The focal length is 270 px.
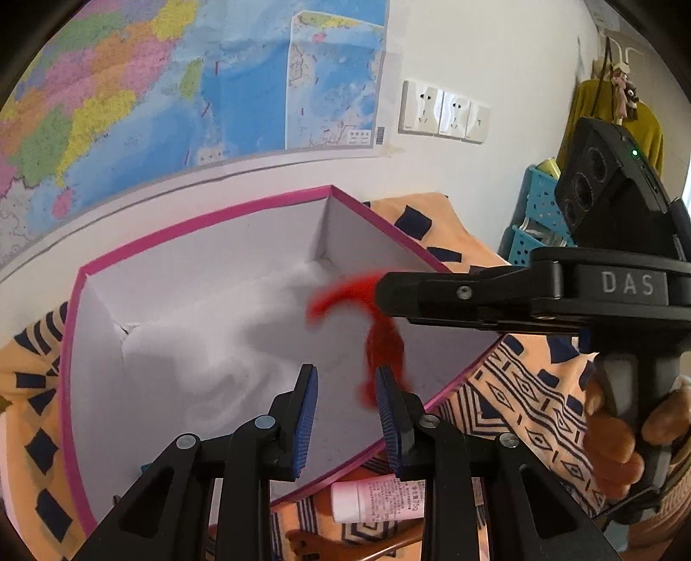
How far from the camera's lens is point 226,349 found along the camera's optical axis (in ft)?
0.79

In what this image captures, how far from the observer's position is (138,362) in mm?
211

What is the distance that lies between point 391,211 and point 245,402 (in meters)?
0.33

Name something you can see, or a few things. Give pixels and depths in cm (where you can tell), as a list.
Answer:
- map [173, 86]
- open pink box [207, 225]: 22.7 cm
- red T-handled corkscrew [382, 341]
- pink-white tube [380, 496]: 14.1 cm

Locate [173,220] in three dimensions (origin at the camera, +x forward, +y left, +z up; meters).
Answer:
(0.246, 0.197, 0.095)

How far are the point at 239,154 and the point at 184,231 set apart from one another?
0.351 feet

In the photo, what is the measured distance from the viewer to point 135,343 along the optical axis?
0.733 feet

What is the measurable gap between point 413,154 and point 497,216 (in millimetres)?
436

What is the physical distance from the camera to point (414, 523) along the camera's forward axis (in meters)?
0.15

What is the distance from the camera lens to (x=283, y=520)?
0.14 metres

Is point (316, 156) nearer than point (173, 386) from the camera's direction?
No

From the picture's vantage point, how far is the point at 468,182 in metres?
0.49

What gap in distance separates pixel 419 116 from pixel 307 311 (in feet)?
1.10

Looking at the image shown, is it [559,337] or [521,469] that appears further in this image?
[559,337]

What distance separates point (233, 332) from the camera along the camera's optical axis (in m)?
0.26

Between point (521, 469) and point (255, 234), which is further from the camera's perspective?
point (255, 234)

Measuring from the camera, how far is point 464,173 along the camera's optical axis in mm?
467

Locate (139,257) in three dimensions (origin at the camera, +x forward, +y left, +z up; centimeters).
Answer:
(19.5, 19.9, 4.5)
